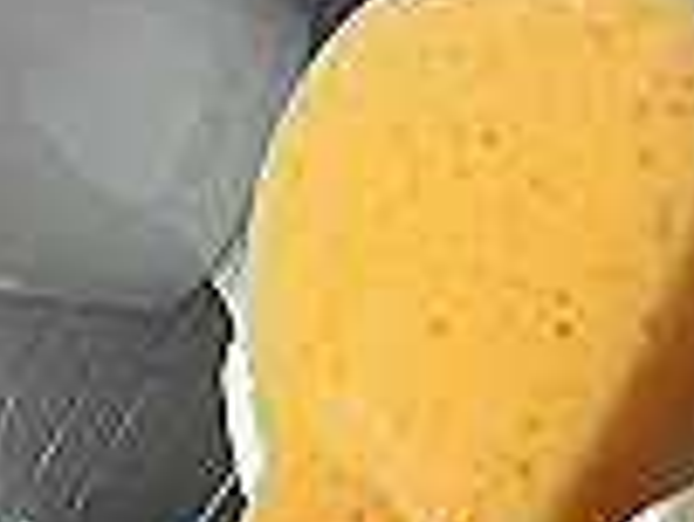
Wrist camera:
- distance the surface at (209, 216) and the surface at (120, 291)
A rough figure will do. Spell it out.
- Twelve centimetres
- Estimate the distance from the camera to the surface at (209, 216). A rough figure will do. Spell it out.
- Fifty-six centimetres
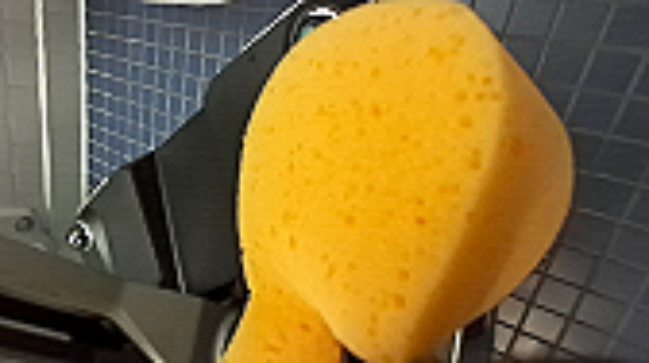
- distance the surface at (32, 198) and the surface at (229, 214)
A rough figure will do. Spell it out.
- Ninety-three centimetres
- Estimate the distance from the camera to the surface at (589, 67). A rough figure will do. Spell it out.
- Forty-two centimetres
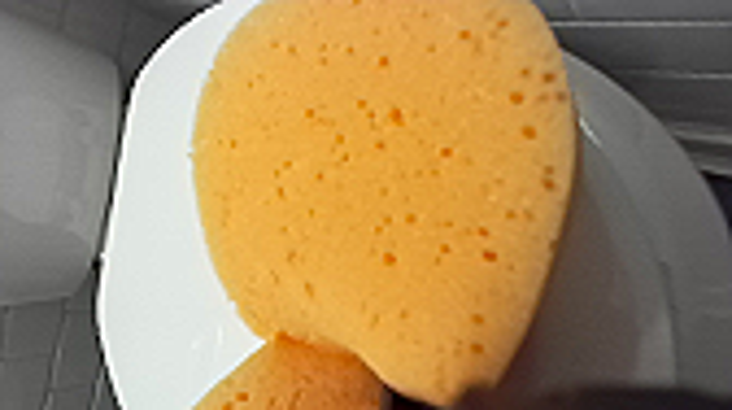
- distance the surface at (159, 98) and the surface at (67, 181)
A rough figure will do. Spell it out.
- Twenty centimetres
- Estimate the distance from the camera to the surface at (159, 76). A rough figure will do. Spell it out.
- Thirty-six centimetres
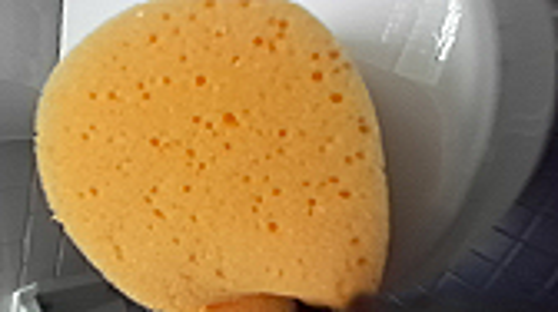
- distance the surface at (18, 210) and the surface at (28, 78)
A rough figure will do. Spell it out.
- Forty-one centimetres
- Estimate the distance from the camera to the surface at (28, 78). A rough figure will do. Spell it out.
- Forty-five centimetres
